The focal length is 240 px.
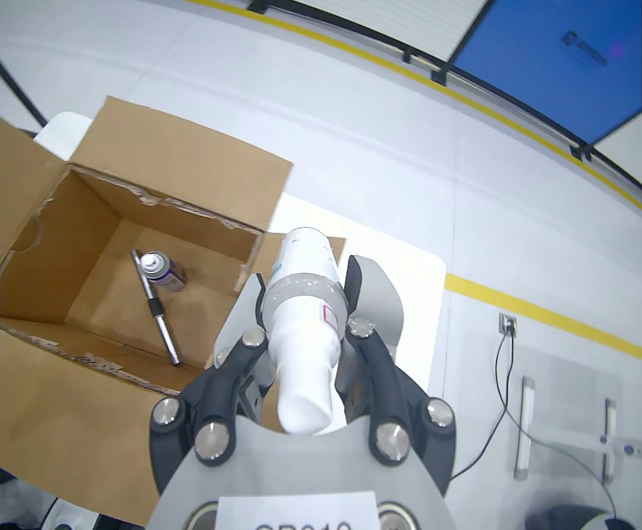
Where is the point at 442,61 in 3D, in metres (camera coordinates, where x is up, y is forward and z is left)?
(1.556, 1.783, -0.985)

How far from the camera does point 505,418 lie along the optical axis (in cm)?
110.4

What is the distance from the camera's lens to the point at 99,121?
33.8 centimetres

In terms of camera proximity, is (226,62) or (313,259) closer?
(313,259)

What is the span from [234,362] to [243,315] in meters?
0.025

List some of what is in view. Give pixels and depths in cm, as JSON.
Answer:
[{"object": "spray can", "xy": [160, 271], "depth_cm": 36.3}, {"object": "rod", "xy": [160, 321], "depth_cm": 41.2}, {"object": "white bottle", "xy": [303, 311], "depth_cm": 9.0}]

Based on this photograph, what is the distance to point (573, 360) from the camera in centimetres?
133.9

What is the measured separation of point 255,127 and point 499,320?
1.721 m

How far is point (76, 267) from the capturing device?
1.291 feet

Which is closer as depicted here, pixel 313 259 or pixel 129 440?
pixel 313 259

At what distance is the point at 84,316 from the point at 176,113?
1.299 m

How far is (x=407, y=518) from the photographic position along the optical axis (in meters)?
0.048

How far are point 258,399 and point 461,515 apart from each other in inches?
57.07

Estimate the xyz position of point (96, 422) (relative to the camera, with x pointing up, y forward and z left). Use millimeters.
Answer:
(-164, 234, 225)

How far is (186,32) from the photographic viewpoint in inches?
58.51

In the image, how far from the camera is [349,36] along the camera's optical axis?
1.803 m

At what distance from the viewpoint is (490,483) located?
3.251 ft
